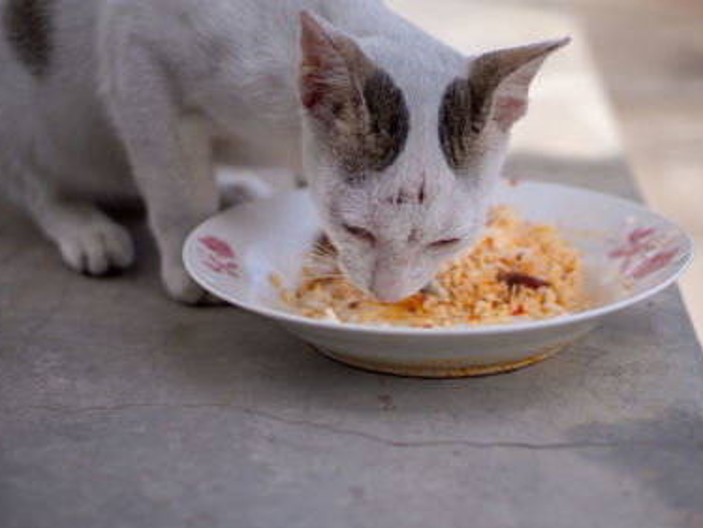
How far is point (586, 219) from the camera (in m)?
0.777
